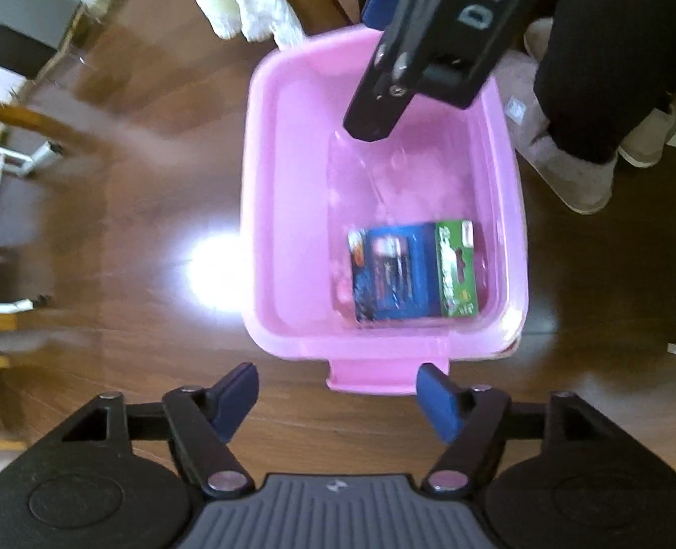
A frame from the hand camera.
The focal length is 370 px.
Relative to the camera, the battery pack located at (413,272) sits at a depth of 0.306 metres.
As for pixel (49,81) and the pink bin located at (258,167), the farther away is pixel (49,81).
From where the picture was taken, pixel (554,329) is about 0.470 metres away.
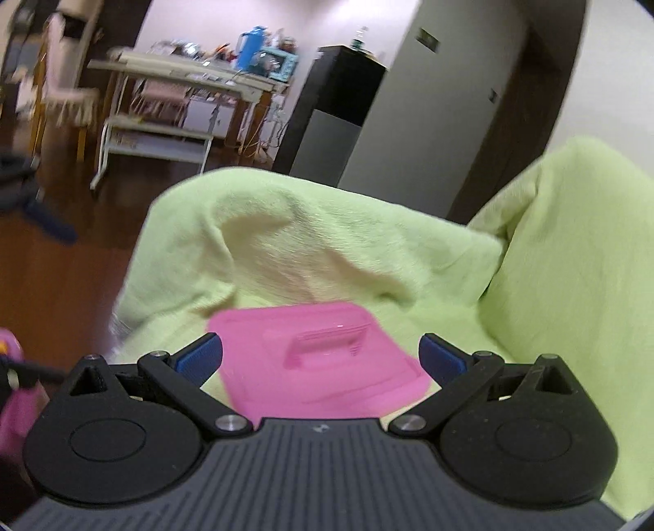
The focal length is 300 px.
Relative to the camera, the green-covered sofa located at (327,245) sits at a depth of 0.337 metres.
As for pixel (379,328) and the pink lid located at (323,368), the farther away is pixel (379,328).
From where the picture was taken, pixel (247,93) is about 1.520 metres away.
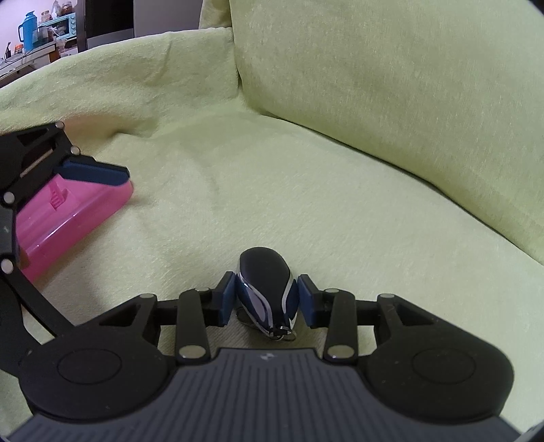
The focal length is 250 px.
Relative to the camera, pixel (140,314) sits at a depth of 0.074 metres.
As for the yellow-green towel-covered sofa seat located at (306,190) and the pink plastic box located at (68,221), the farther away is the yellow-green towel-covered sofa seat.
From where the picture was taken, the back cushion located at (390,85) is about 0.244 metres away.
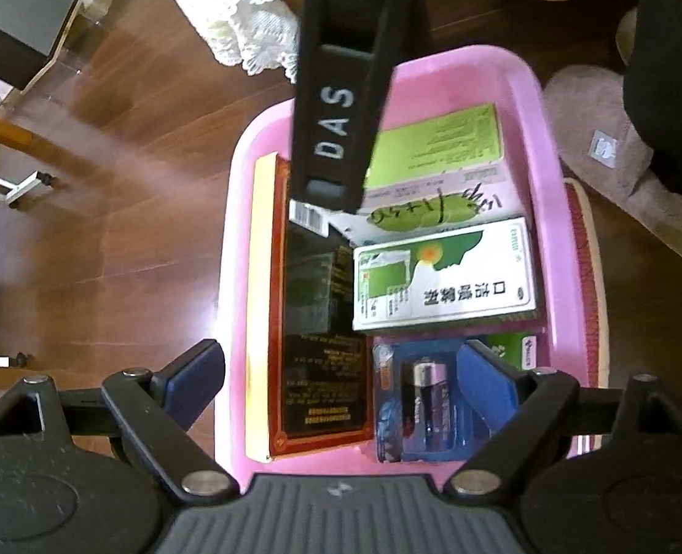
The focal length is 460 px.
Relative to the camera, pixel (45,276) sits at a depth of 1.069 metres.
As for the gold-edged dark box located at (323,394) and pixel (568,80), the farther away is pixel (568,80).
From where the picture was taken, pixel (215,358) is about 0.128 metres away.
